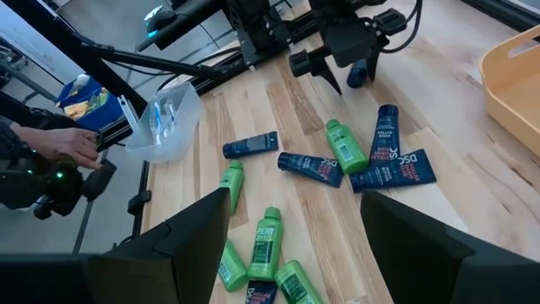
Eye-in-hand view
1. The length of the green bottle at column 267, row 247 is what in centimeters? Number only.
10.1
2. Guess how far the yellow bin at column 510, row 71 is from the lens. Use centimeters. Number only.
34.6
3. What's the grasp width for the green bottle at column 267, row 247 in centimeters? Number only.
3.6
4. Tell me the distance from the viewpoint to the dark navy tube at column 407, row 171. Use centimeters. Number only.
35.5
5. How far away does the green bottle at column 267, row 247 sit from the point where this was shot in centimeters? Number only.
37.0
